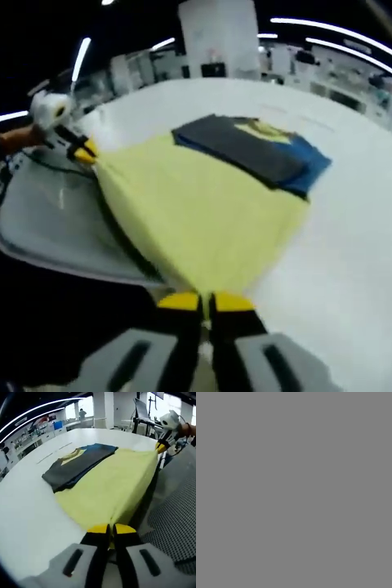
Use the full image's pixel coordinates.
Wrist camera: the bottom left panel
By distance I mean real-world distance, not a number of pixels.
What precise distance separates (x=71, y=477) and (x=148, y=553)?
0.863 feet

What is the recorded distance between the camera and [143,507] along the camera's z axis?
182 millimetres

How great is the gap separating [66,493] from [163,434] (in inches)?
16.27

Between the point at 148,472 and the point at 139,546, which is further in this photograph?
the point at 148,472

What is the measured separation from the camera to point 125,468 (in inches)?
9.07

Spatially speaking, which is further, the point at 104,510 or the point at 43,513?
the point at 43,513

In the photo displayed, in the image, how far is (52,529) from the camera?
0.580ft

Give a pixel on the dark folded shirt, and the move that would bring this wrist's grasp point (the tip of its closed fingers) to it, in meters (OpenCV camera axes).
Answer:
(76, 463), offset (-0.103, -0.150, 0.196)

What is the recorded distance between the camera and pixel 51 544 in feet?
0.50

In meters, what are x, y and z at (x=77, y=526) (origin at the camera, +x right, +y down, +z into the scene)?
(-0.047, 0.080, 0.177)

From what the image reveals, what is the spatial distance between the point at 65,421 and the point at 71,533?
5.50 m

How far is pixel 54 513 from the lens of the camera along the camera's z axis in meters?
0.20

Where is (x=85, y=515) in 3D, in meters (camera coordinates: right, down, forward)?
(-0.024, 0.049, 0.158)

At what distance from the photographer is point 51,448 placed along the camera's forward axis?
561mm

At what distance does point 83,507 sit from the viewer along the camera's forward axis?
173 millimetres

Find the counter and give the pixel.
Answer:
[25,514]

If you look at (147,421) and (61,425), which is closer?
(147,421)

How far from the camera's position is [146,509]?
0.18m

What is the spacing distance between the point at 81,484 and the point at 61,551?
17.6 cm
